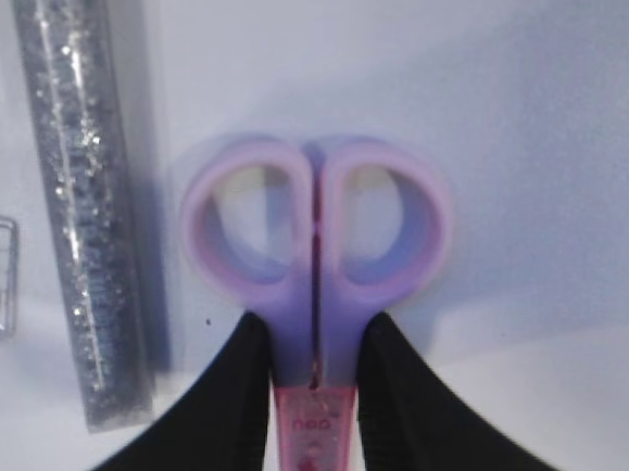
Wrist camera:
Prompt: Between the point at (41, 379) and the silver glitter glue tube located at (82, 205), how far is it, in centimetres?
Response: About 5.3 centimetres.

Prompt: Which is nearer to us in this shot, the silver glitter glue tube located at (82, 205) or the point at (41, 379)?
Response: The silver glitter glue tube located at (82, 205).

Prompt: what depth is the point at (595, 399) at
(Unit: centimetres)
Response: About 13.0 centimetres.

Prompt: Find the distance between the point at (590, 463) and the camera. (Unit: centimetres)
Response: About 13.9 centimetres.

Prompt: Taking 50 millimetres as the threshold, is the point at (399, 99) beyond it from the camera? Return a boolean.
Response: True

